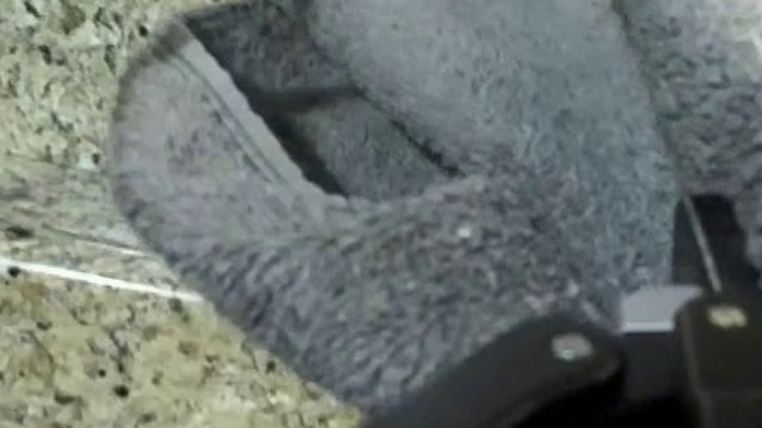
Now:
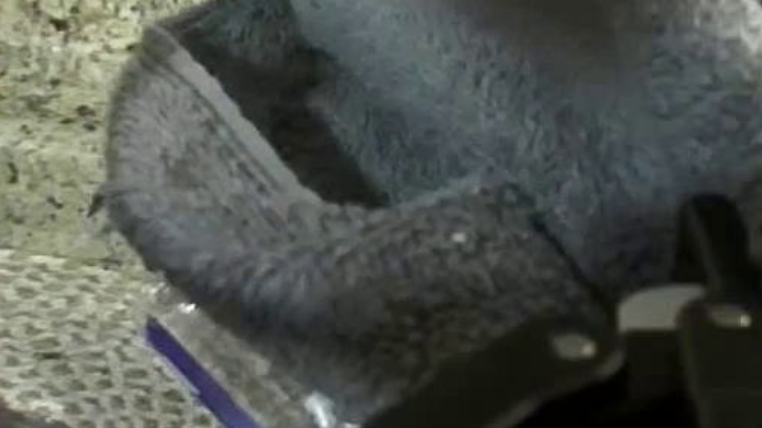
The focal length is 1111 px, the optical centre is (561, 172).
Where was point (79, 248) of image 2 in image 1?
out of view
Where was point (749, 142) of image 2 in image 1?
moved
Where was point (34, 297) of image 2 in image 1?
out of view
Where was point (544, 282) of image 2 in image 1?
moved
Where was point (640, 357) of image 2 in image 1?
on the gripper
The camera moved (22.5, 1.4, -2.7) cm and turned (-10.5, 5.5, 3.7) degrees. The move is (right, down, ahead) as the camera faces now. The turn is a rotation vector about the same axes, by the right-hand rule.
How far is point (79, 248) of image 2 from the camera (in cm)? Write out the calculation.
Match in image 1: out of view, so can't triangulate
Depth by eye ≈ 57.3 cm
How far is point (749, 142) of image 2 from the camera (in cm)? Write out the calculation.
Match in image 1: it moved, so can't triangulate
Depth by eye ≈ 14.9 cm
